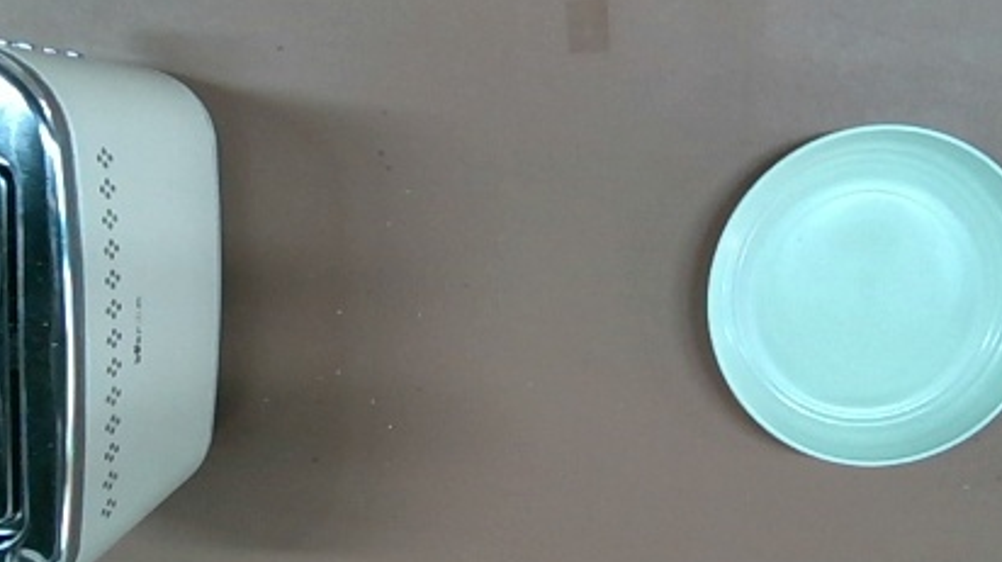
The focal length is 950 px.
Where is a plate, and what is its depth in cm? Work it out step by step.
Pixel: (884, 276)
Opposite edges: (880, 125), (880, 463)
Apparent size = 463 - 125 = 338 px
Actual size: about 19.8 cm
Depth = focal length * actual size / apparent size = 950 * 19.8 / 338 = 55.7 cm
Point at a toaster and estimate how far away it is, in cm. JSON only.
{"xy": [3, 210], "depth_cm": 36.9}
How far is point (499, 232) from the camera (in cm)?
55.5
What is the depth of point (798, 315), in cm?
55.4
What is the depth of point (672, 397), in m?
0.569
